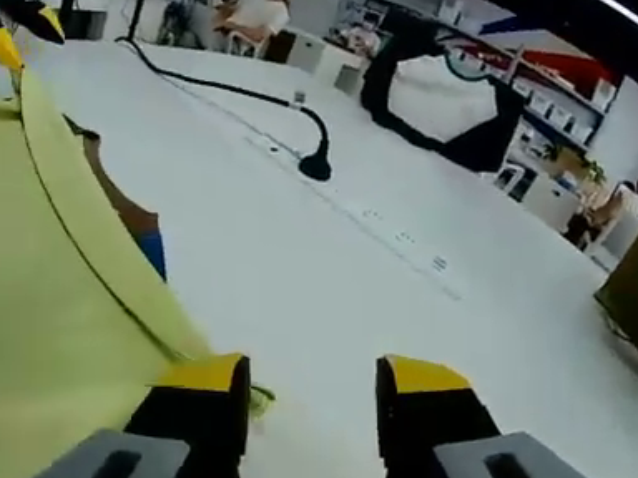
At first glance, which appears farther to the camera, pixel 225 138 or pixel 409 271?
pixel 225 138

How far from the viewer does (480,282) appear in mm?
348

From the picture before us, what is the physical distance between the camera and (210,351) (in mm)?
162

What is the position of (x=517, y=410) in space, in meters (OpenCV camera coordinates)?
(0.146, 0.132, 0.207)

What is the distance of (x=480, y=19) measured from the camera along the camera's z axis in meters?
4.07

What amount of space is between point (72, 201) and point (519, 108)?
38.79 inches

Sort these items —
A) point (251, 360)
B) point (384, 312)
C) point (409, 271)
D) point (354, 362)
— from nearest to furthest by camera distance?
1. point (251, 360)
2. point (354, 362)
3. point (384, 312)
4. point (409, 271)

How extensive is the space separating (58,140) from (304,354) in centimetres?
25.7

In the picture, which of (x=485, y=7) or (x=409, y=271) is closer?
(x=409, y=271)

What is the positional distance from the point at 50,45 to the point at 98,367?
60.4cm

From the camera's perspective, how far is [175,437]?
0.228 ft

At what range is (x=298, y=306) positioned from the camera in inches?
8.67

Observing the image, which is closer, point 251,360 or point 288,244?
point 251,360

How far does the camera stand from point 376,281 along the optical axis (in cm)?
27.6

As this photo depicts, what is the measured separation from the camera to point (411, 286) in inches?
11.43

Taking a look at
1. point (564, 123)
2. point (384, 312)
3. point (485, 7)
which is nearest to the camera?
point (384, 312)

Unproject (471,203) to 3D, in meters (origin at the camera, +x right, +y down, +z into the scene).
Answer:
(0.267, -0.058, 0.573)

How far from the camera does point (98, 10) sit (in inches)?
56.75

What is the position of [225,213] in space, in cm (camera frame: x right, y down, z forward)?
(-7.3, -1.9, 26.6)

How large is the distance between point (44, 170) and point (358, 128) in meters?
0.57

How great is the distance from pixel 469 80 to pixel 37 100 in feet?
3.29

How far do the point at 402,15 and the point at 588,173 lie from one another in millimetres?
2518

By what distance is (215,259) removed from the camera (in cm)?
22.1
